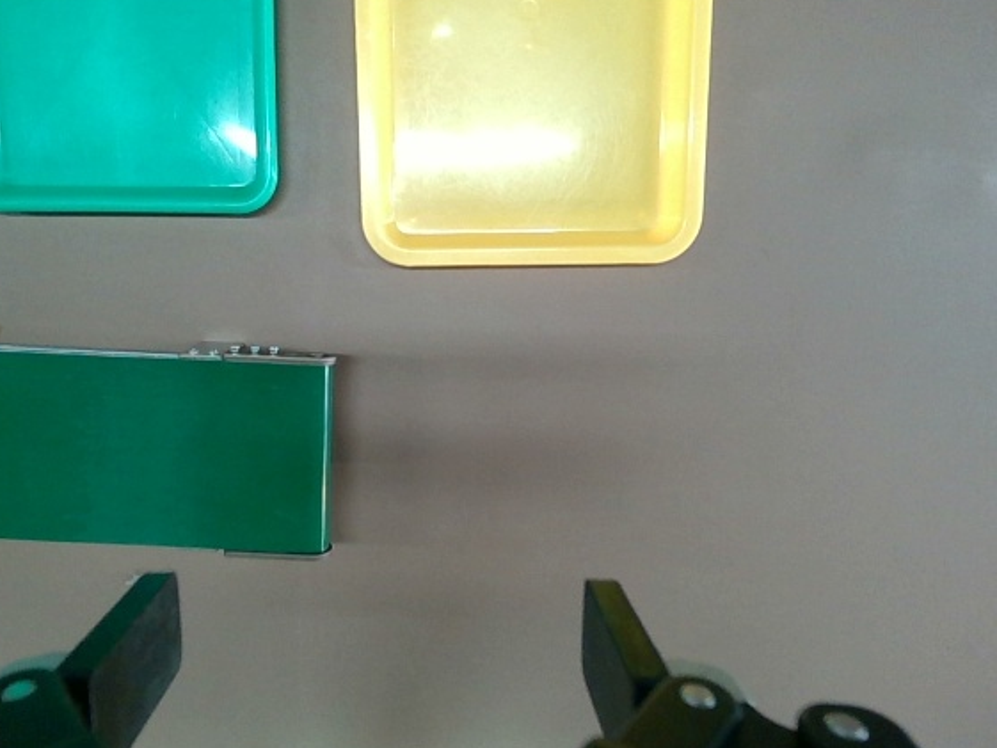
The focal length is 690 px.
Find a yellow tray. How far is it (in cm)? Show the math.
Location: (532, 48)
Opposite edges: (359, 91), (706, 91)
Apparent size = 706 - 359 = 347 px
True size ≈ 26.5 cm
Distance from the camera = focal length * true size / apparent size = 690 * 26.5 / 347 = 52.7 cm
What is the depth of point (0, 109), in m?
0.54
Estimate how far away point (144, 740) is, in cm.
63.4
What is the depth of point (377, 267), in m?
0.56
